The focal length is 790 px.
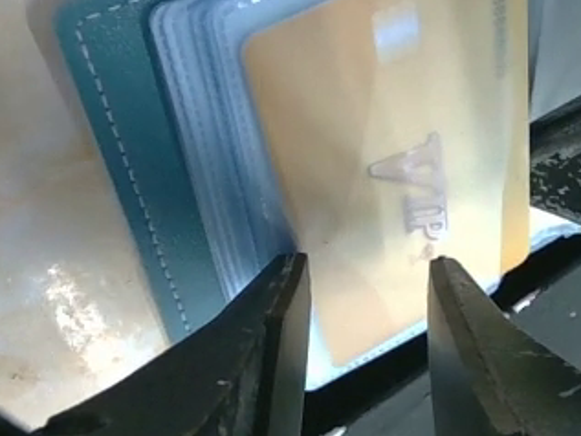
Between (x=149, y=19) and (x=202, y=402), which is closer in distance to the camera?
(x=202, y=402)

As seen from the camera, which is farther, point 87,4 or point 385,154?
point 385,154

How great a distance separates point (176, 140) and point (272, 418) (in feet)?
0.168

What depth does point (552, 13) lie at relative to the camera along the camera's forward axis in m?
0.153

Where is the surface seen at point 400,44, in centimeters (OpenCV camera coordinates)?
(1.9, -2.9, 13.2)

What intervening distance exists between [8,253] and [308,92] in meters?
0.055

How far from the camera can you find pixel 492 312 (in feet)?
0.363

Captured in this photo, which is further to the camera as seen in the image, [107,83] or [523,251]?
[523,251]

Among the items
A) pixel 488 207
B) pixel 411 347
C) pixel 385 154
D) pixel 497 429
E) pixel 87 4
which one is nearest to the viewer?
pixel 497 429

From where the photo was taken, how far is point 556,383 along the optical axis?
85mm

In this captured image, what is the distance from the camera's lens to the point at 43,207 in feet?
0.426

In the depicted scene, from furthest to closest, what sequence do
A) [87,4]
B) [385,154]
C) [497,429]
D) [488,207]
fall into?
[488,207] > [385,154] > [87,4] > [497,429]

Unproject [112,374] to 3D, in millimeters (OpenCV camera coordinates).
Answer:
(-33, 30, 156)

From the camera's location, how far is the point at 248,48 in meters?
0.120

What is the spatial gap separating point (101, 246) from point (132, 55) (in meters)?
0.036

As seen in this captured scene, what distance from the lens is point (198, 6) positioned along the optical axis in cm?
11.5

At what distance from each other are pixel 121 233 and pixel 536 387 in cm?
8.0

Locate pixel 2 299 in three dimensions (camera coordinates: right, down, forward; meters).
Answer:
(-0.047, 0.013, 0.135)

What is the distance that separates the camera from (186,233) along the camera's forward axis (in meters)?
0.142

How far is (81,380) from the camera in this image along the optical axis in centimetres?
15.3

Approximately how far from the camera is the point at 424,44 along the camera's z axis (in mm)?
134

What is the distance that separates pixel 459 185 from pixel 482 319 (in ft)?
0.179

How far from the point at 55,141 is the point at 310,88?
4.0 cm
